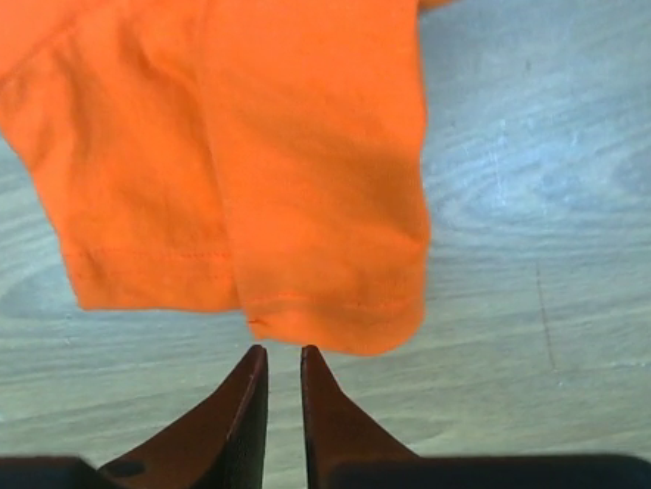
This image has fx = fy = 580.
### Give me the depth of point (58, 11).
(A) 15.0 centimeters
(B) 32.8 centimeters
(A) 15.0 centimeters

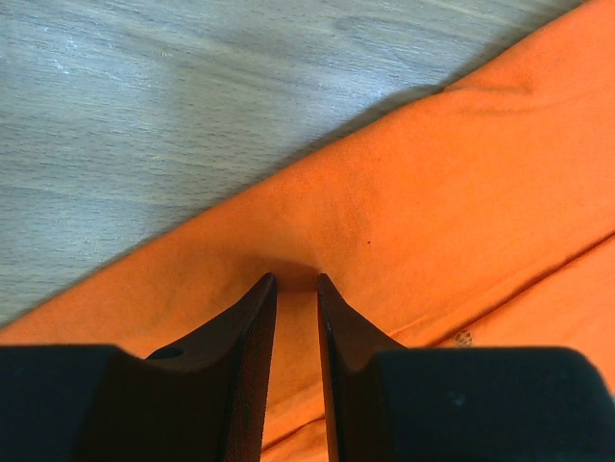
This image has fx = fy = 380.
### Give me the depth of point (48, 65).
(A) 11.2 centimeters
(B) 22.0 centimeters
(A) 11.2 centimeters

